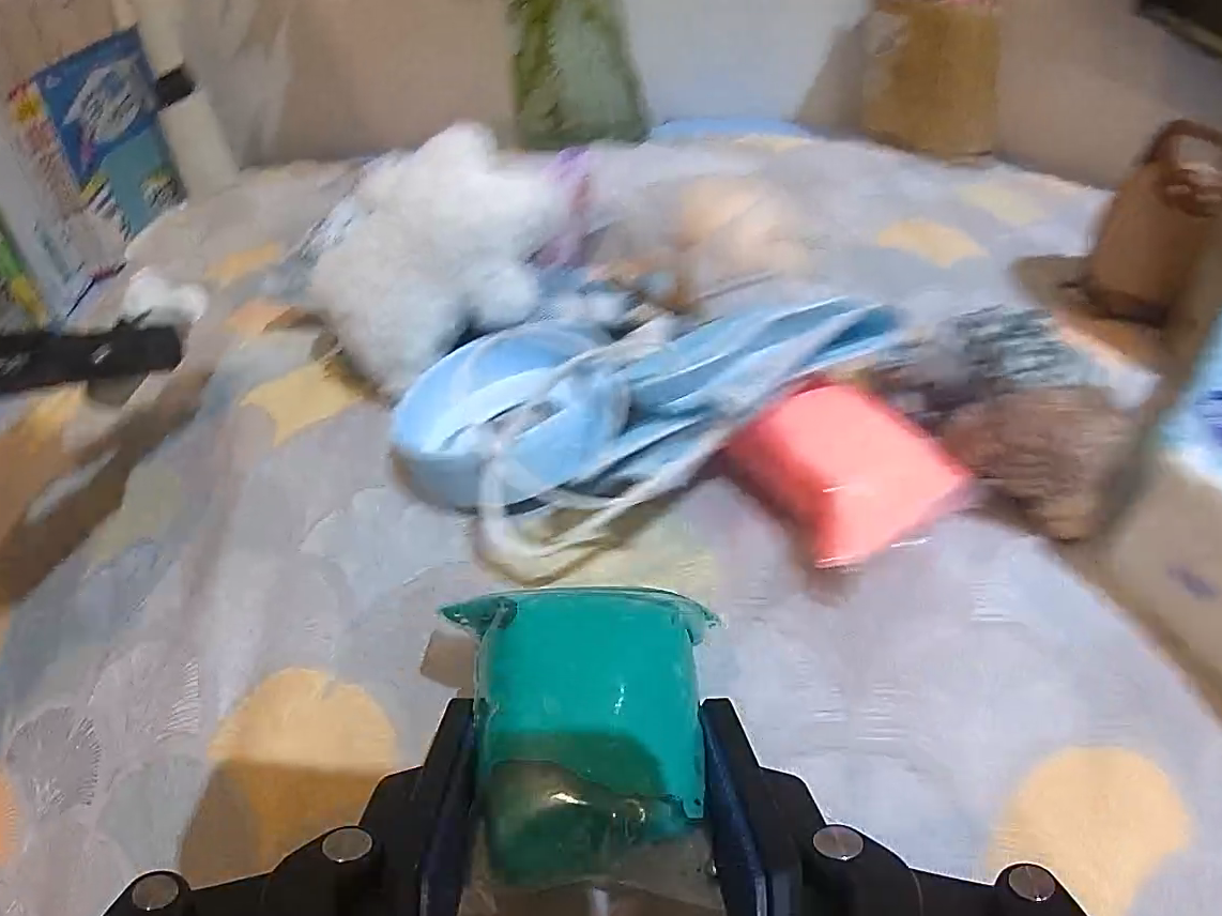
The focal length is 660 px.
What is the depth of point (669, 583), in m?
0.165
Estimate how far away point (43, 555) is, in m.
0.209
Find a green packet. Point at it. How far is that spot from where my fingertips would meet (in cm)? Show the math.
Where the fingertips would meet: at (585, 730), depth ~ 12.9 cm
Green packet: at (586, 712), depth ~ 10.1 cm
Ahead = object depth - fingertip depth = 10.1 - 12.9 = -2.8 cm
Right of the fingertips ~ 0.0 cm
Down from the fingertips ~ -1.1 cm
Straight-line distance = sqrt(ahead**2 + right**2 + down**2) = sqrt((-2.8)**2 + 0.0**2 + (-1.1)**2) = 3.0 cm
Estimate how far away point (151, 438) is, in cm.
24.3
